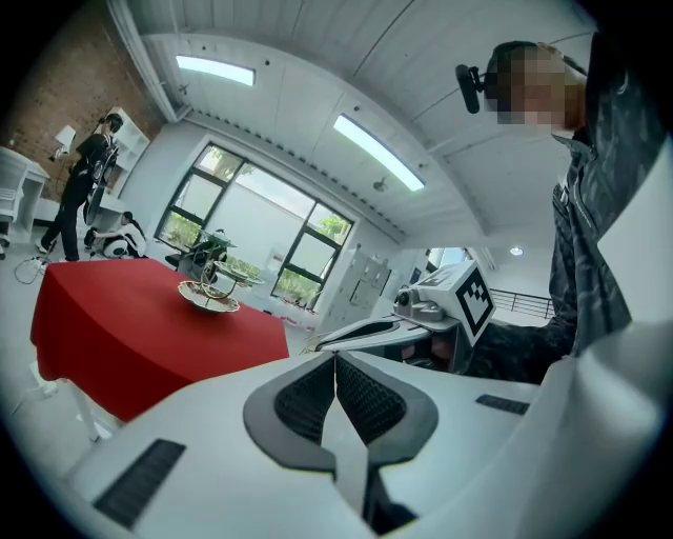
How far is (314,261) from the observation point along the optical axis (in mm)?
3356

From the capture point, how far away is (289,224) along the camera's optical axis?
3.072 m

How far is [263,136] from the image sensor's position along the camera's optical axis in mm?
2190

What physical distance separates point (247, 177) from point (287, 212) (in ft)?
3.601

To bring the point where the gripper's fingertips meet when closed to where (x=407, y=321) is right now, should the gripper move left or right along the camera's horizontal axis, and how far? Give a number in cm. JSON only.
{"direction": "right", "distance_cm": 7.4}

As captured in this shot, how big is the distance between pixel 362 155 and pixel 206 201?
2.936 metres

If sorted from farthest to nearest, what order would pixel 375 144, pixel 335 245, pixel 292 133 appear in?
pixel 335 245
pixel 292 133
pixel 375 144

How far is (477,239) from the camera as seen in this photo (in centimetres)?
198.6

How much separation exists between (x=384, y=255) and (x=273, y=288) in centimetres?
253.1

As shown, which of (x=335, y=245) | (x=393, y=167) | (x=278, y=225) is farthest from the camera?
(x=335, y=245)

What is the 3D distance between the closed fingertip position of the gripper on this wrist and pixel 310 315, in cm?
283.1

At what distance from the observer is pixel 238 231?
8.934 feet

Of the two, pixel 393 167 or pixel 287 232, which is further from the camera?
pixel 287 232

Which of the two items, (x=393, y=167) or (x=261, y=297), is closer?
(x=393, y=167)

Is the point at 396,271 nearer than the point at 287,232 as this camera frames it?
No

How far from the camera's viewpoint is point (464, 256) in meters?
5.237

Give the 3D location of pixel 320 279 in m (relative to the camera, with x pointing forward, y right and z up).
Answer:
(3.422, -0.343, -0.173)

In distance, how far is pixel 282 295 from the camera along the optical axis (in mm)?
3156

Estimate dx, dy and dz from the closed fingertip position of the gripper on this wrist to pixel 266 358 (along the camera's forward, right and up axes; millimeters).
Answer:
(344, -232, -228)

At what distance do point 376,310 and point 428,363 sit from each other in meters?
3.066

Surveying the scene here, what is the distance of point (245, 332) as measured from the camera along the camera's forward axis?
53.9cm

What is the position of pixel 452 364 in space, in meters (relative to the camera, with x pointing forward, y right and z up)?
(0.114, 0.107, -0.085)

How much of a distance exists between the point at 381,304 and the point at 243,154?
405.4 centimetres

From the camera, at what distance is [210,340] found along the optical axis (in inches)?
14.80

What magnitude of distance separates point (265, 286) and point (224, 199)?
1.936 metres

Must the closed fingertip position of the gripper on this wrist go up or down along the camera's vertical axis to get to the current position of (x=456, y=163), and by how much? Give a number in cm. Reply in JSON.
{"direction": "up", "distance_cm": 129.9}

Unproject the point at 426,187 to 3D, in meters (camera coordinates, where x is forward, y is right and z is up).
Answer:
(1.987, 1.319, 1.223)
